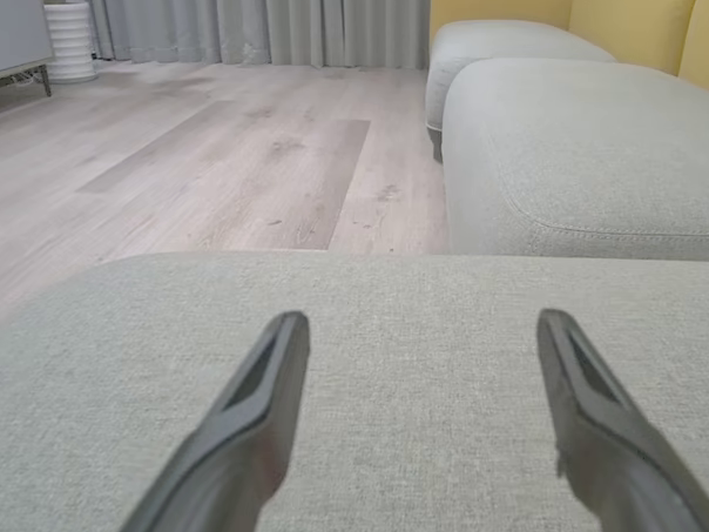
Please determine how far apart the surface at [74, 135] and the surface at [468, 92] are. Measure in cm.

154.9 centimeters

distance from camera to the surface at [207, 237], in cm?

134.4 centimeters

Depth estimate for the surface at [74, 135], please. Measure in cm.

214.4 centimeters

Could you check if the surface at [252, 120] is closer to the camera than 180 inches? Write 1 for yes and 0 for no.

1

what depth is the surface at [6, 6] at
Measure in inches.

94.8 inches

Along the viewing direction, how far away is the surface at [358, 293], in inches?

14.4 inches

